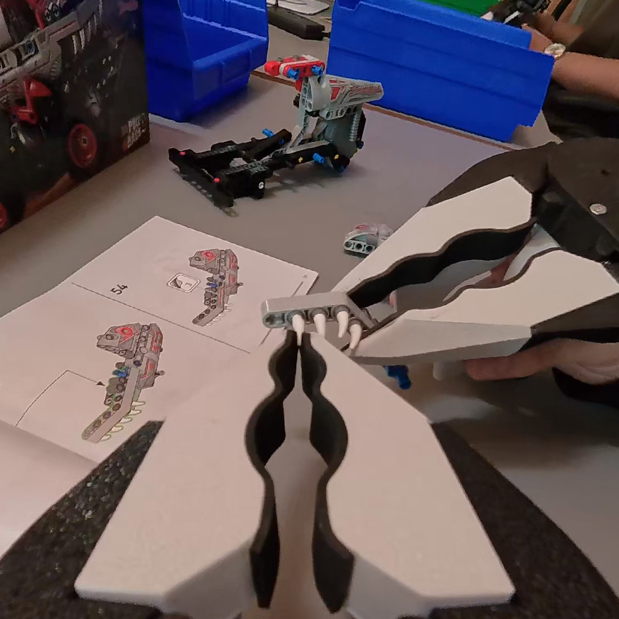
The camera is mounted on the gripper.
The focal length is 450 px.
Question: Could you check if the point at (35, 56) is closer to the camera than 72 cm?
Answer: yes

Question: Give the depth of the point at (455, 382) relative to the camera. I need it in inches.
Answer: 10.5 in

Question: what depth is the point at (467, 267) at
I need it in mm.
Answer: 203 mm

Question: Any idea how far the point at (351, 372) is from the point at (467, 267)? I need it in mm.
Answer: 112 mm

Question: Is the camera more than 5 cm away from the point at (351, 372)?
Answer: yes

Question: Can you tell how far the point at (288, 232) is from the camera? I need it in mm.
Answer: 365 mm

